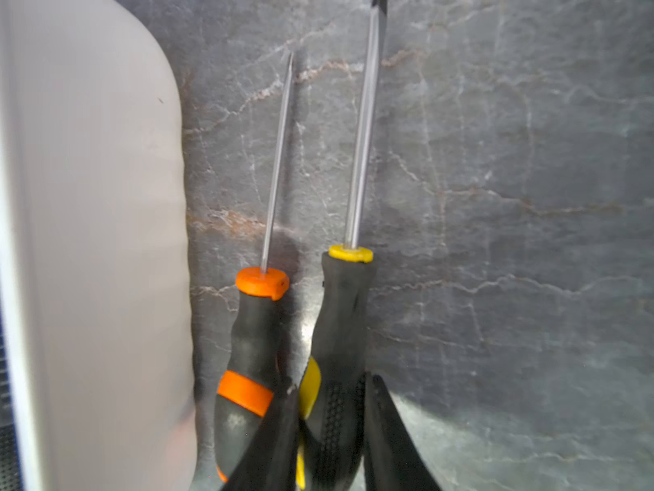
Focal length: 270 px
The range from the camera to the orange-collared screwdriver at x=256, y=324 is 99 millimeters.
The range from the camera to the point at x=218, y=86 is 109 millimeters.
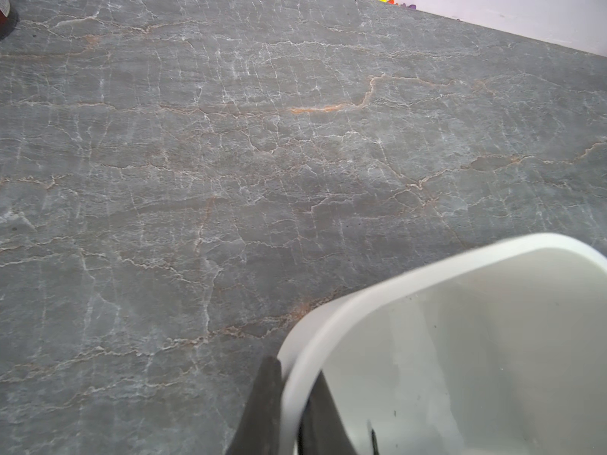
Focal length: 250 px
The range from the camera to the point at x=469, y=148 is 275 millimeters.
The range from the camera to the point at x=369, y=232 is 212 millimeters.
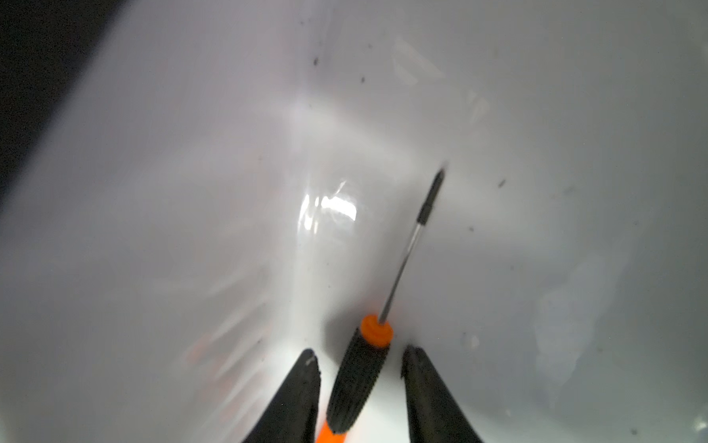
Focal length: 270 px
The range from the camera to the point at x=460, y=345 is 94 millimeters.
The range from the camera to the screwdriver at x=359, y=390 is 97 millimeters.
